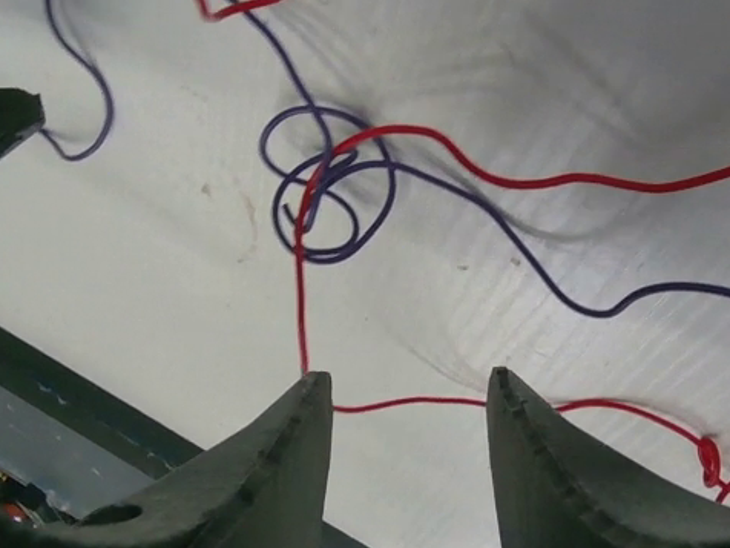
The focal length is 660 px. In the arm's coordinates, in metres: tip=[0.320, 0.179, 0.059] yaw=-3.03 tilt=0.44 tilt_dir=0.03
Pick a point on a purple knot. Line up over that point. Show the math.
Purple knot: at (335, 195)
Going straight down, the gripper lands at: (473, 254)
Gap right in the picture ≈ -0.041 m
Gap up in the picture ≈ 0.006 m
Picture right, in the arm's axes = (cos(yaw), sin(yaw)) = (cos(-3.03), sin(-3.03)) = (-0.994, -0.111)
Picture up, in the arm's axes = (-sin(yaw), cos(yaw)) = (0.111, -0.994)
Move = gap right * picture right + gap up * picture up = -0.041 * (-0.994, -0.111) + 0.006 * (0.111, -0.994) = (0.041, -0.001) m
Goal = tip + move = (0.320, 0.179) + (0.041, -0.001) = (0.361, 0.178) m
Length of the move = sqrt(0.041^2 + (-0.001)^2) = 0.041 m
Lined up to begin with (within 0.02 m)? 0.041 >= 0.02, so no
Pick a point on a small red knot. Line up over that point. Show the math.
Small red knot: at (710, 464)
Going straight down, the gripper lands at: (473, 254)
Gap right in the picture ≈ 0.079 m
Gap up in the picture ≈ -0.051 m
Picture right, in the arm's axes = (cos(yaw), sin(yaw)) = (cos(-3.03), sin(-3.03)) = (-0.994, -0.111)
Picture up, in the arm's axes = (-sin(yaw), cos(yaw)) = (0.111, -0.994)
Move = gap right * picture right + gap up * picture up = 0.079 * (-0.994, -0.111) + (-0.051) * (0.111, -0.994) = (-0.084, 0.042) m
Goal = tip + move = (0.320, 0.179) + (-0.084, 0.042) = (0.236, 0.221) m
Length of the move = sqrt((-0.084)^2 + 0.042^2) = 0.094 m
Lined up to begin with (within 0.02 m)? 0.094 >= 0.02, so no
